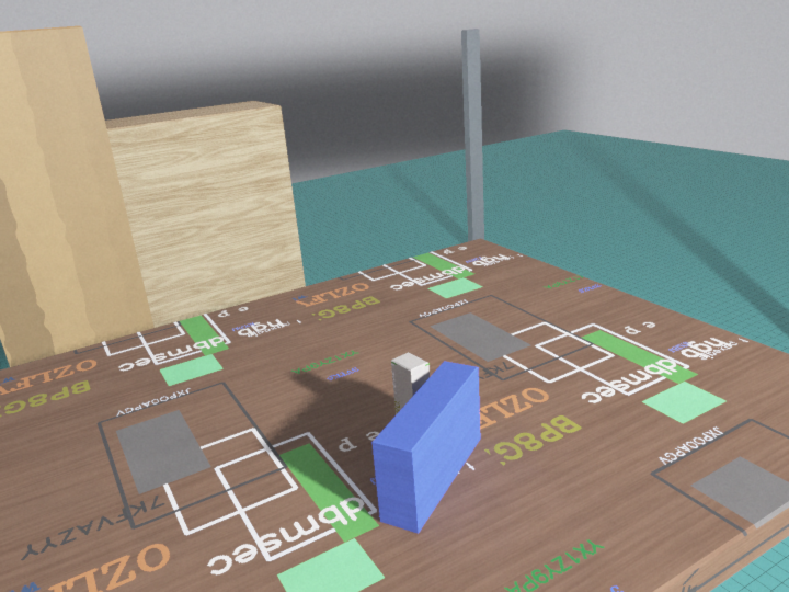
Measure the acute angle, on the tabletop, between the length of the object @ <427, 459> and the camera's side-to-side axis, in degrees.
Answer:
62 deg
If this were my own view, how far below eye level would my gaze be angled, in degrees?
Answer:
23 deg
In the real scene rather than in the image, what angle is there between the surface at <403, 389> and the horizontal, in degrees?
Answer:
90 deg
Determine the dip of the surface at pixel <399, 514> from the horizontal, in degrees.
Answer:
90 deg
